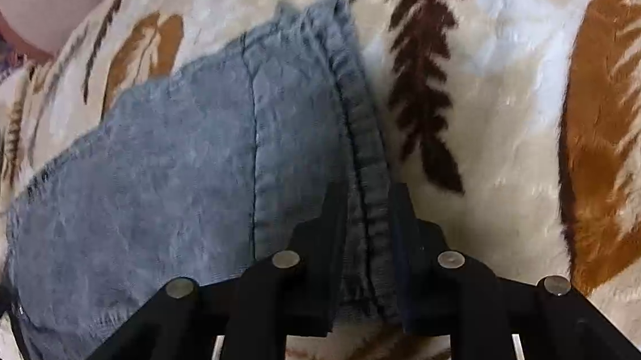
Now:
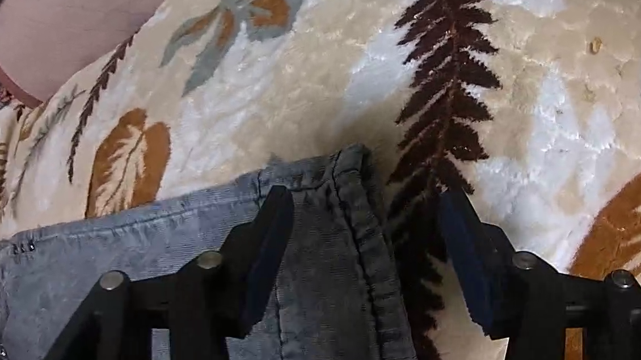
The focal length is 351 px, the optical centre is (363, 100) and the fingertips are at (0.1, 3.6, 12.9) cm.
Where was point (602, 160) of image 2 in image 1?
out of view
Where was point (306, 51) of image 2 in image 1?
out of view
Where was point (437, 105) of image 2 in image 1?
out of view
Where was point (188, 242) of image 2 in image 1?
[183, 108]
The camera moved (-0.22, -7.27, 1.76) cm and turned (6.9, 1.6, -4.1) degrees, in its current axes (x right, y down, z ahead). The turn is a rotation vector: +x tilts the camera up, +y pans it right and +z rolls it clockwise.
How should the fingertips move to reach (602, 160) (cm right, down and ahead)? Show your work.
Match in image 1: out of view, so can't triangulate
Estimated depth: about 13.7 cm
Right of the camera: about 11.4 cm
Down from the camera: about 2.8 cm
From the fingertips = (right, down, depth) - fingertips = (11.4, 2.8, 13.7) - (0.1, 3.6, 12.9) = (11.3, -0.8, 0.8) cm
Between the fingers? no
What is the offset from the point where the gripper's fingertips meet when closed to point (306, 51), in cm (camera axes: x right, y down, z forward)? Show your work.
Match in image 1: out of view, so can't triangulate
Estimated depth: about 22.5 cm
Right of the camera = (x - centre x) * depth / focal length = (306 - 363) * 22.5 / 351 = -3.7 cm
Down from the camera = (y - centre y) * depth / focal length = (51 - 100) * 22.5 / 351 = -3.1 cm
From the fingertips = (right, down, depth) - fingertips = (-3.7, -3.1, 22.5) - (0.1, 3.6, 12.9) = (-3.8, -6.7, 9.6) cm
Between the fingers? no
